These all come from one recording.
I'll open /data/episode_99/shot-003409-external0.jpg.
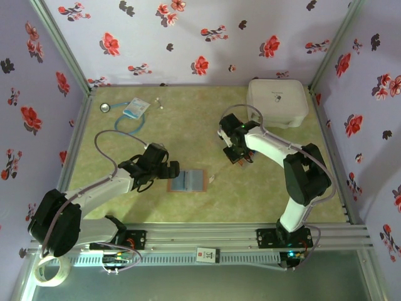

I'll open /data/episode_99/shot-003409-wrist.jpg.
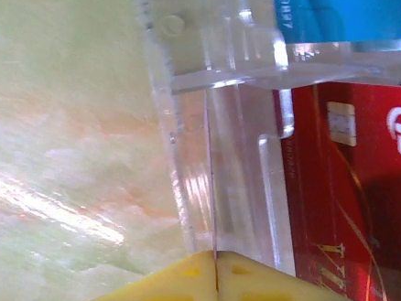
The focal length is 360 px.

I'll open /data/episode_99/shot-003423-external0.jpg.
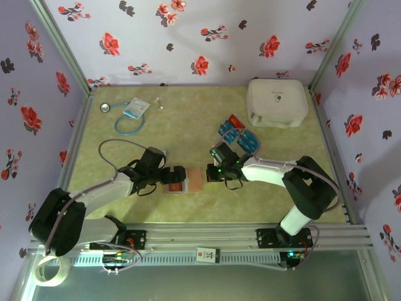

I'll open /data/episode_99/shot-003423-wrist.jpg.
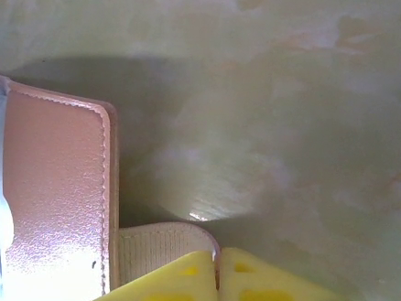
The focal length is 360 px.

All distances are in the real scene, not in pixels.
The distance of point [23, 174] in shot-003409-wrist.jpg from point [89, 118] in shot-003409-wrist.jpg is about 1.3 inches.
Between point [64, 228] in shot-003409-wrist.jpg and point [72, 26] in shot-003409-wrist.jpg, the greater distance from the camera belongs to point [64, 228] in shot-003409-wrist.jpg.
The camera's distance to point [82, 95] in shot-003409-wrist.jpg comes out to 5.0 inches.
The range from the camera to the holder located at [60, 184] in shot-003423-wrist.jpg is 4.6 inches.
